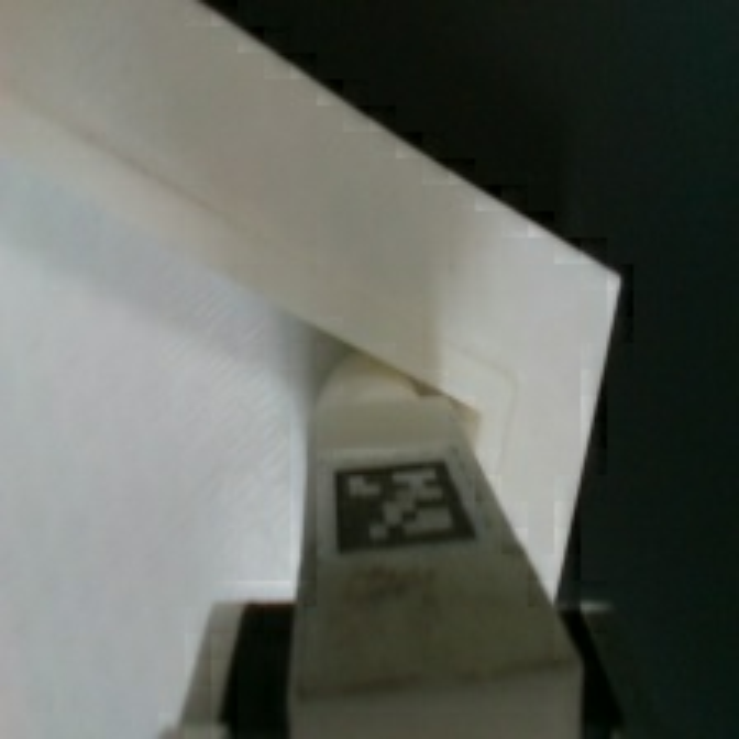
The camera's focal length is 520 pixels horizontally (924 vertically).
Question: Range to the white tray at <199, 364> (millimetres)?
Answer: ~136 mm

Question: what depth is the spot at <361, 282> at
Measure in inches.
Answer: ~4.4 in

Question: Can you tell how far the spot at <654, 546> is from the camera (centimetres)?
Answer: ~16.4 cm

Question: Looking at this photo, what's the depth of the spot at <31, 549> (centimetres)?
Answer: ~13.6 cm

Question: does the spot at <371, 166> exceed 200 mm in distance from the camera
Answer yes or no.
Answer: no

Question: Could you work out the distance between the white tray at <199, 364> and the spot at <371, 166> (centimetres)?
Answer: ~5.7 cm

